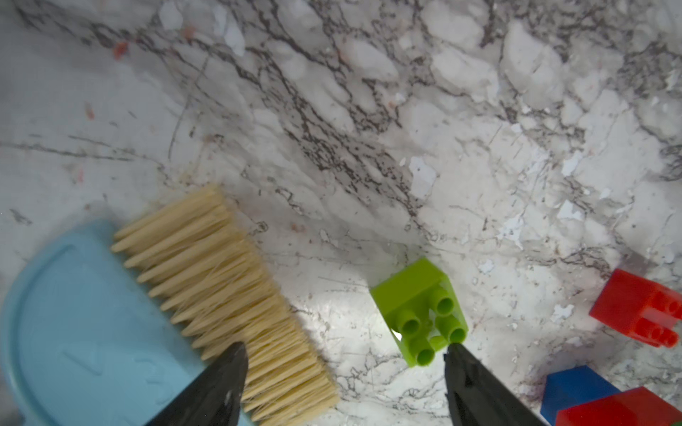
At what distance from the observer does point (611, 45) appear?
0.110 metres

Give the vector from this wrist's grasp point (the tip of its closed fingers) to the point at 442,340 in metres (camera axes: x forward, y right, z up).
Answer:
(0.005, 0.041, 0.002)

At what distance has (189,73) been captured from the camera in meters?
0.083

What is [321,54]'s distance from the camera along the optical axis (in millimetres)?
89

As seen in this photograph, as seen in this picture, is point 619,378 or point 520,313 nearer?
point 520,313

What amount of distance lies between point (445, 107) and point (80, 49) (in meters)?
0.131

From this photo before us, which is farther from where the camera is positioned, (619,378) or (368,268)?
(619,378)

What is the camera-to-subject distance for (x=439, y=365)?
13.5cm

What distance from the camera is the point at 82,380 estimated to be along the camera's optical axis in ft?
0.311

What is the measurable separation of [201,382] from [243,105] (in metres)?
0.087

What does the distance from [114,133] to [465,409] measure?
0.148 m

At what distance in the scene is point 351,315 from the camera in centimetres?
11.7

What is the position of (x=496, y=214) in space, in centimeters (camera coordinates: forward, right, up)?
(11.9, 7.6, 0.1)

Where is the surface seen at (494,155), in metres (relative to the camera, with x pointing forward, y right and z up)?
(0.112, 0.070, 0.027)

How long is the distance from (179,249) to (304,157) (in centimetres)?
5.7

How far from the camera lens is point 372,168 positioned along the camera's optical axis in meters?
0.103

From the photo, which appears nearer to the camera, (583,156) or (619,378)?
(583,156)

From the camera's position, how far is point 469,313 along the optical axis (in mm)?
130

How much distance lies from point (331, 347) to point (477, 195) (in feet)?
0.326

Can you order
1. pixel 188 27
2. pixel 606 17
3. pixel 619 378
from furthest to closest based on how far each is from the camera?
pixel 619 378 → pixel 606 17 → pixel 188 27

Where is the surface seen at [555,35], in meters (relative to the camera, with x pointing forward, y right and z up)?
(0.104, 0.092, 0.074)

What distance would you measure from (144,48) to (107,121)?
27 millimetres

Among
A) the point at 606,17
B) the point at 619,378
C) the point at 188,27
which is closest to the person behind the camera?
the point at 188,27

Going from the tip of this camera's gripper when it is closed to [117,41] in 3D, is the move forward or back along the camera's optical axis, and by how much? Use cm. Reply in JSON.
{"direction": "back", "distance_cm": 1.7}

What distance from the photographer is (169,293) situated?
91 mm

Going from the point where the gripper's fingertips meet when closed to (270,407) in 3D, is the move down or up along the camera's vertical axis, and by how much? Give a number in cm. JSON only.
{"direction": "down", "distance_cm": 3.1}

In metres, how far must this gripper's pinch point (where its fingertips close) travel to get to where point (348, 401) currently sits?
0.054
